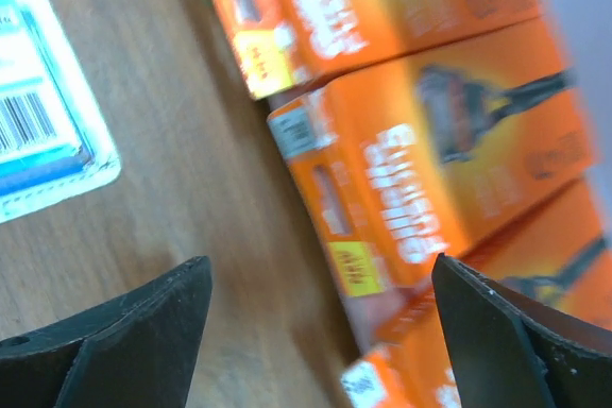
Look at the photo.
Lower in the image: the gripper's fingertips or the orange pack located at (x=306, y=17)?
the gripper's fingertips

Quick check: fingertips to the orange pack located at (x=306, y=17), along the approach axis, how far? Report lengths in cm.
roughly 10.2 cm

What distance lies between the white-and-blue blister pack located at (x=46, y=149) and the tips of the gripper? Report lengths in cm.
roughly 11.5 cm

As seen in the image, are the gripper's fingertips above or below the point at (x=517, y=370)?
above

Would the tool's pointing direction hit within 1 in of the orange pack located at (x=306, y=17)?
no

